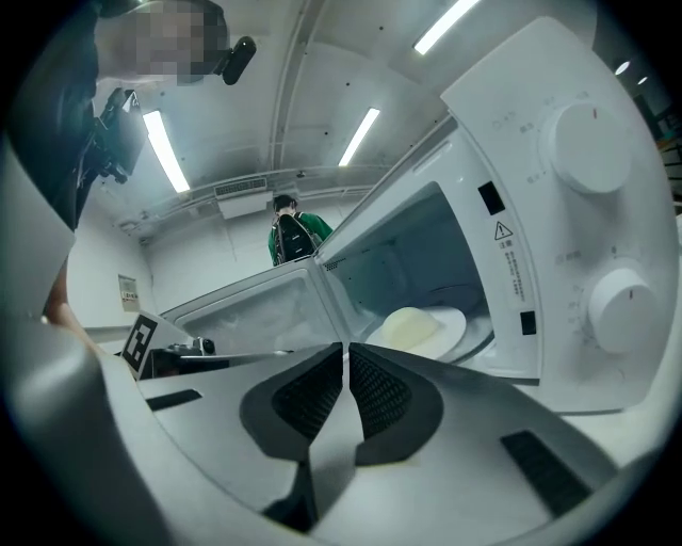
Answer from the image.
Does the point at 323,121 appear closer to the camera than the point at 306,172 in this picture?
Yes
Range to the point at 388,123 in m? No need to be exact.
2.6 meters
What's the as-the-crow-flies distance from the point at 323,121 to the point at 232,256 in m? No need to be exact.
2.9 meters
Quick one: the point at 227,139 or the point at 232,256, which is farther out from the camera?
The point at 232,256
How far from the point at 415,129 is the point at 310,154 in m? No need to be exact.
2.6 meters
